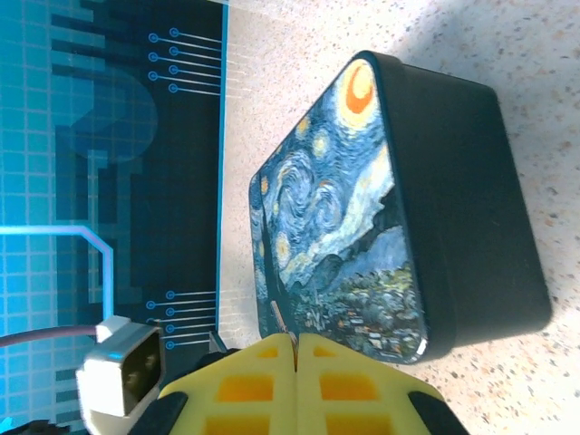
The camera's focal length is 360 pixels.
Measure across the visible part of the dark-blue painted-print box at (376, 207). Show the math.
Physical span ≈ 12.5 cm
Edges: (342, 71), (416, 361)
Span in the image = √((416 - 342)² + (361 - 71)²) = 299 px
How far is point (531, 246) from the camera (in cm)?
15.5
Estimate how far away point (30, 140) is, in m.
0.63
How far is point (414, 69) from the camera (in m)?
0.15
